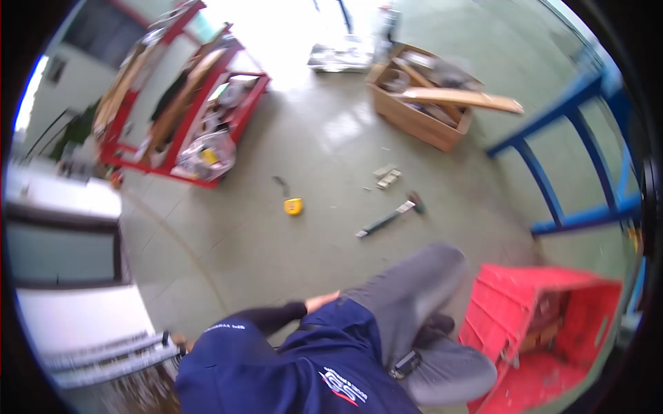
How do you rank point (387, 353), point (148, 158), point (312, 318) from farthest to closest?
point (148, 158), point (312, 318), point (387, 353)

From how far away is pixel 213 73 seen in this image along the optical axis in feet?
2.012

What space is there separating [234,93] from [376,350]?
4.092 feet

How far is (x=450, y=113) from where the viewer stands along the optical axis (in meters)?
0.695

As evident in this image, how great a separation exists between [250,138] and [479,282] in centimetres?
124.2

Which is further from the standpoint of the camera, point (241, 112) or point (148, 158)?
point (241, 112)

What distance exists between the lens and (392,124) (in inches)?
32.00

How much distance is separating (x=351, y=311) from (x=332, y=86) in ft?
3.260

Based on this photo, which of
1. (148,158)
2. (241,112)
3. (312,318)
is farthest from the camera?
(241,112)

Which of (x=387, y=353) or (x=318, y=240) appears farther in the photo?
(x=318, y=240)

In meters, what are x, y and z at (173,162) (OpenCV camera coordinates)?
(-0.642, -0.187, 0.666)

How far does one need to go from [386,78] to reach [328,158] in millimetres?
419

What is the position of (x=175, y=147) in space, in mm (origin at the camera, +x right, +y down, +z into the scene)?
(-610, -238, 636)

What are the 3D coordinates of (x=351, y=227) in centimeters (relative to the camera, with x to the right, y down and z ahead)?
(7.2, 7.4, 84.3)

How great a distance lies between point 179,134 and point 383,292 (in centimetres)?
87.1

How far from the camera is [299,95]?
0.965 meters

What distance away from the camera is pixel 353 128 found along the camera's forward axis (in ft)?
2.831

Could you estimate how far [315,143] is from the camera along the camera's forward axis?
2.963 feet

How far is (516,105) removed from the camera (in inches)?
18.53

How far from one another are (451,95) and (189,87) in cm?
99.3

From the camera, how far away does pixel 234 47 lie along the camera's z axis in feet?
2.077

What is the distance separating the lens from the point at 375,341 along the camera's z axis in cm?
41.5

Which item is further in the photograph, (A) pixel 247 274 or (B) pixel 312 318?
(A) pixel 247 274
